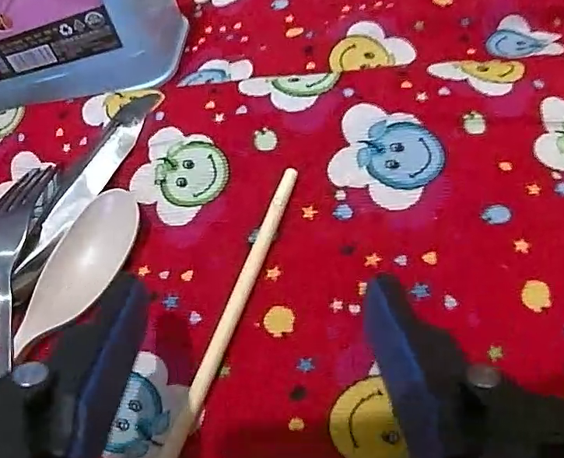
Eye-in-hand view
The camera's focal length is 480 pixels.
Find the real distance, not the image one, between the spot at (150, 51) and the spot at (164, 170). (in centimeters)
It's about 7.3cm.
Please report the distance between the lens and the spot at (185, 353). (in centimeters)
It's roughly 13.7cm from the lens.
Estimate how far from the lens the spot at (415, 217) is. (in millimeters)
Maybe 145mm.
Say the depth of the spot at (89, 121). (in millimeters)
Approximately 195mm.
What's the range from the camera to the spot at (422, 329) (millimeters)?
Roughly 93mm from the viewpoint.
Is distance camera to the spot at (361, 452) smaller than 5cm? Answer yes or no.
no
